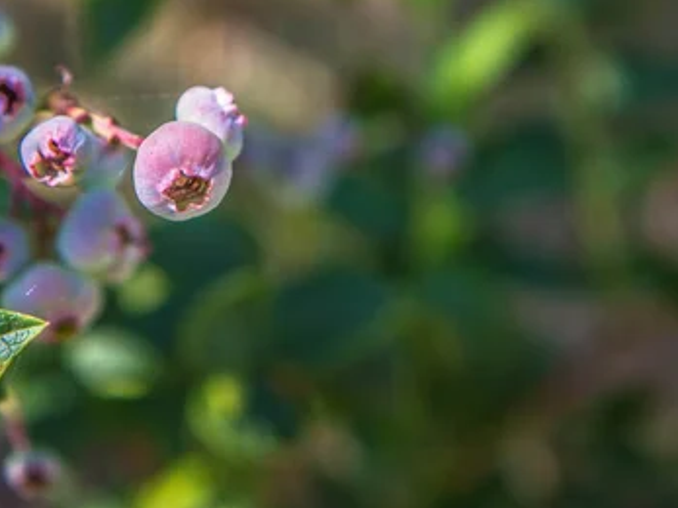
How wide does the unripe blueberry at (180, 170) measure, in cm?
Approximately 1.1 cm.
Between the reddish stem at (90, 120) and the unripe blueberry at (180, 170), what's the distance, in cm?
Approximately 2.1 cm.
